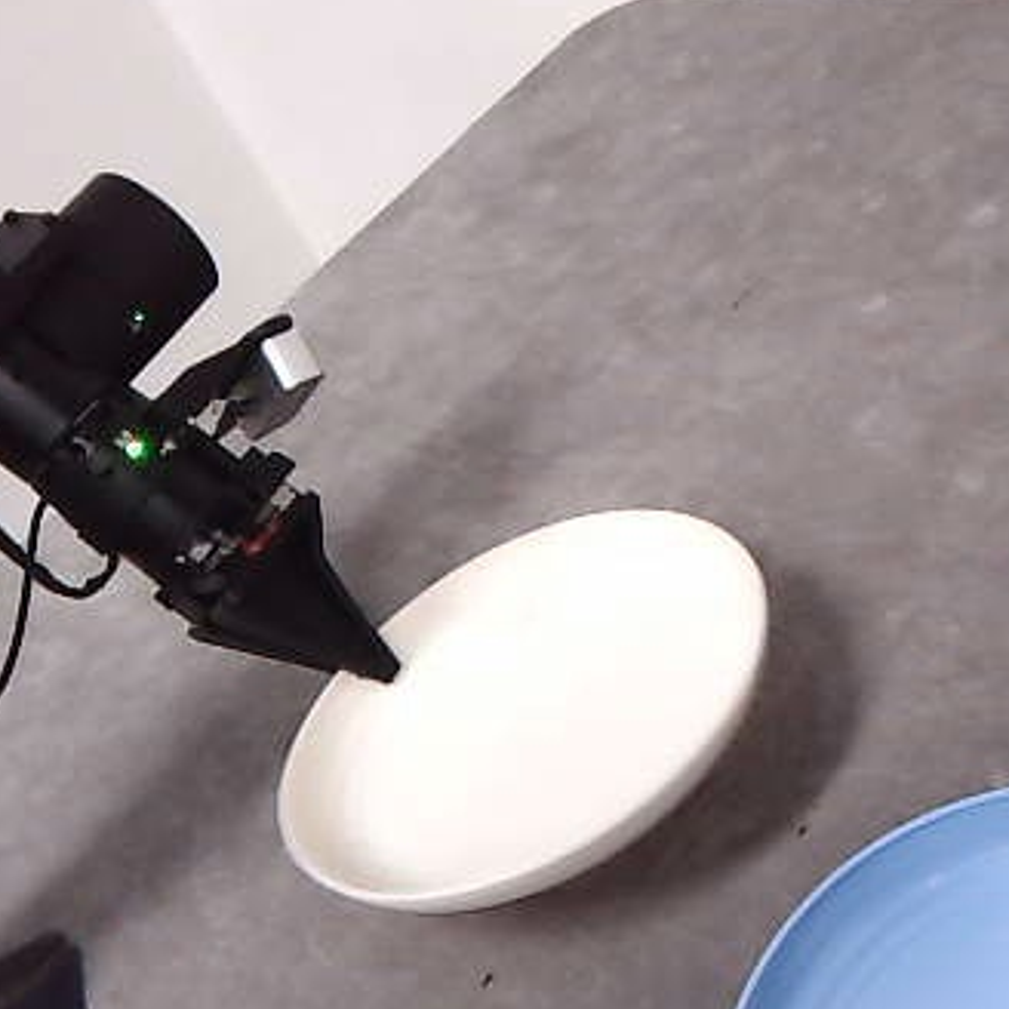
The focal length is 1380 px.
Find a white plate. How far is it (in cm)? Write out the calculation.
Position in the image: (576, 678)
Edges: (314, 876), (745, 553)
Size in pixels = sqrt((745 - 314)**2 + (876 - 553)**2) = 539 px
Actual size ~ 19.1 cm
Depth = focal length * actual size / size in pixels = 1380 * 19.1 / 539 = 48.9 cm
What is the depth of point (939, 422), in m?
0.570
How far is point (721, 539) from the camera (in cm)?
50.6
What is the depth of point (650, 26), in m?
0.918
